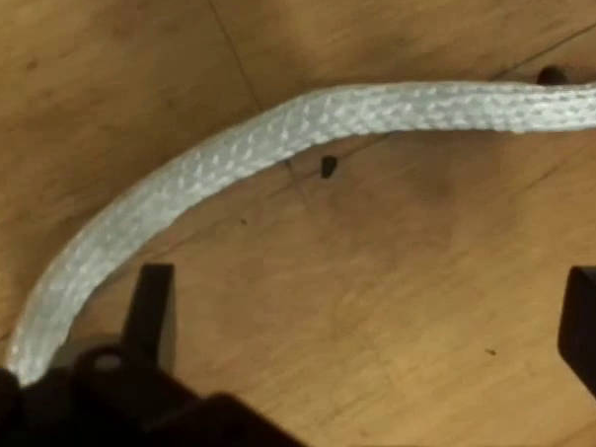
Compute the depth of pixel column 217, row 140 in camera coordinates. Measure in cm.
19.3 cm.
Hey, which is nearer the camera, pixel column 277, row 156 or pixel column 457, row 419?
Pixel column 277, row 156.
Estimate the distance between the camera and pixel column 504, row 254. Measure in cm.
22.9 cm.
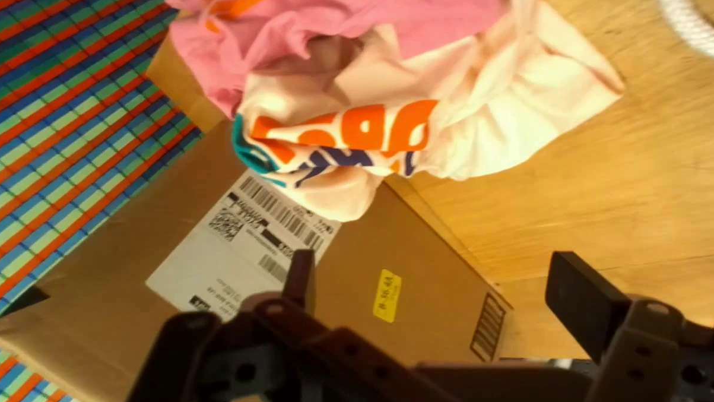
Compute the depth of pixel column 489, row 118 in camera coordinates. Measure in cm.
36.3 cm.
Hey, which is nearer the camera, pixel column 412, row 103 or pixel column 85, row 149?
Pixel column 412, row 103.
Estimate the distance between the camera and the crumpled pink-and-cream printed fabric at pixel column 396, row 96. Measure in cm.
30.3 cm.
